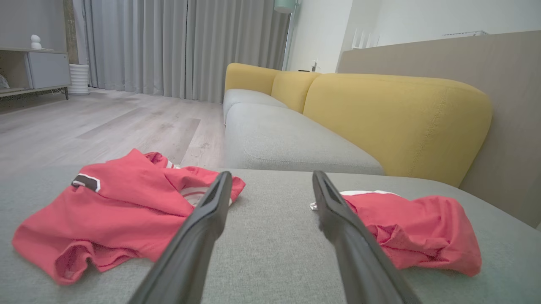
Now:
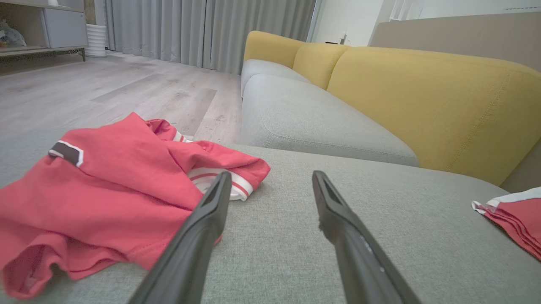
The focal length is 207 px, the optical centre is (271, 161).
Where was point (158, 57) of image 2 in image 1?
[141, 91]
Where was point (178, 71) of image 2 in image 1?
[161, 103]
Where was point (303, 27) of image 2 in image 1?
[278, 57]
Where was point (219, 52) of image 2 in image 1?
[200, 84]
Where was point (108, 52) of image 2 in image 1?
[91, 89]
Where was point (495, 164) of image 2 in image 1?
[450, 167]
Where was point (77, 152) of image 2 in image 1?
[95, 181]
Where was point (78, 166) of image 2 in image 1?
[97, 191]
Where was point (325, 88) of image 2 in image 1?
[301, 111]
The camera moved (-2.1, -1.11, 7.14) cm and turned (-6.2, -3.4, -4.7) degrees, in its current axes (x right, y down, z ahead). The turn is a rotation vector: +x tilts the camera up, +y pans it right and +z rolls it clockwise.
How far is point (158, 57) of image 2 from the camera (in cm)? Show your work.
Same point in image 1: (141, 91)
Lens distortion: small
Corrected for the turn = (141, 91) rotated by (6.2, 3.4, 4.7) degrees = (159, 58)
Disparity in x = 159 - 158 = 1 px, too small to triangulate
Estimated depth: about 308.3 cm
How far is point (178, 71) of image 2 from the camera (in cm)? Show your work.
Same point in image 1: (161, 103)
Lens distortion: small
Corrected for the turn = (161, 103) rotated by (6.2, 3.4, 4.7) degrees = (178, 72)
Disparity in y = 72 - 71 = 1 px, too small to triangulate
Estimated depth: about 262.0 cm
